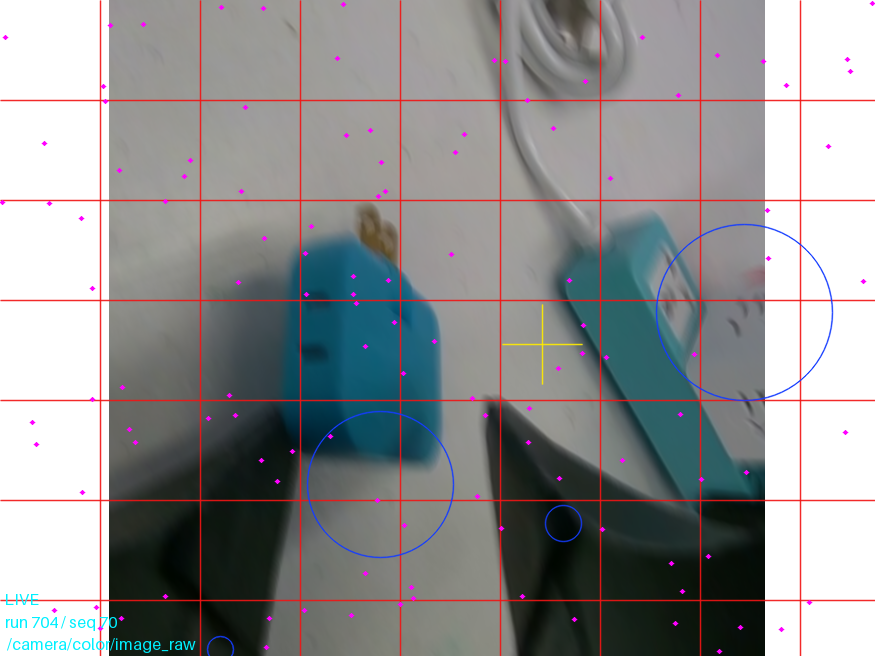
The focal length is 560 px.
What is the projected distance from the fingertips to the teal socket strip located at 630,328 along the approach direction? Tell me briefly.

Approximately 2.7 inches.

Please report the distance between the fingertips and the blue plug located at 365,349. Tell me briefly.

Around 0.9 inches to the blue plug located at 365,349.

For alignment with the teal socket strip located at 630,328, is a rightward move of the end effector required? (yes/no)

yes

